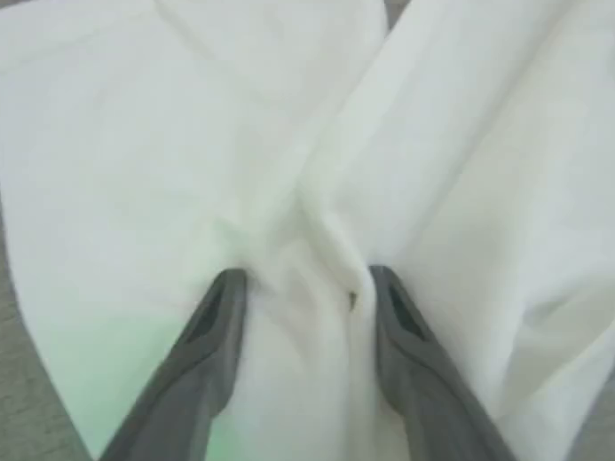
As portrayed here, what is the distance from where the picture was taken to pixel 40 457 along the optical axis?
0.10 m

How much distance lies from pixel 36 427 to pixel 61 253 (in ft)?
0.14

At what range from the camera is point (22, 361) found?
3.90 inches

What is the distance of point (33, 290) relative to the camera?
0.330 feet

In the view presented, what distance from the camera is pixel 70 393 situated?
0.10 m

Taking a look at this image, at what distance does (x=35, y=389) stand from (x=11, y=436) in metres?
0.01

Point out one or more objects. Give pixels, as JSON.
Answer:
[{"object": "garment", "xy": [168, 122]}]

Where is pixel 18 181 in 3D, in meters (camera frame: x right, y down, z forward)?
(-0.073, -0.013, 0.106)

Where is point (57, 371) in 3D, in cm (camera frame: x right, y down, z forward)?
(-5.9, 3.3, 9.7)

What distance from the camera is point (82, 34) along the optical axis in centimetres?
11.3

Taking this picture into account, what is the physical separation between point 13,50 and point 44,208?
0.156 feet

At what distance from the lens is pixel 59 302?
0.326ft

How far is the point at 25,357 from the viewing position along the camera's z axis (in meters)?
0.10

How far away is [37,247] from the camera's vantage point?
102mm

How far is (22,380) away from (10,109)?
0.230 feet
